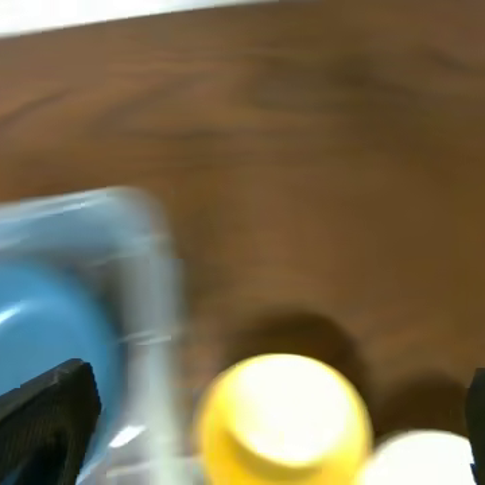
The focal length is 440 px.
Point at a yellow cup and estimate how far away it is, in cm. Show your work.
Pixel: (283, 426)
Edge pixels: (197, 419), (368, 419)
Apparent size = 368 - 197 = 171 px
True size: about 12.7 cm
Depth = focal length * true size / apparent size = 440 * 12.7 / 171 = 32.7 cm
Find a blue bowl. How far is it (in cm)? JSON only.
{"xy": [7, 317], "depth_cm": 36.1}
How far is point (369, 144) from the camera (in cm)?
38.5
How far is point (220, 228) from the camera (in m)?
0.378
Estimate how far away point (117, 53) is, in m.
0.403
